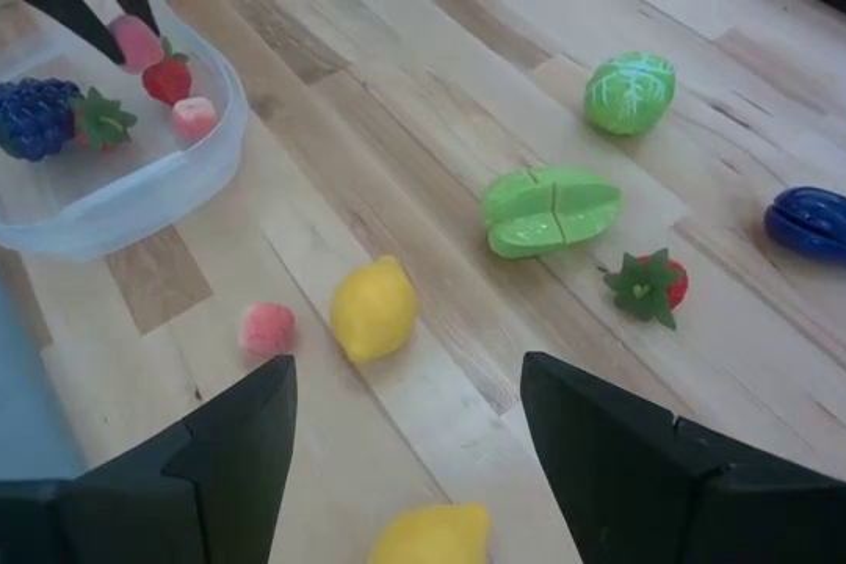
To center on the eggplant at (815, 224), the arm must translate right.
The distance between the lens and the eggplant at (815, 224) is 10.4 inches.
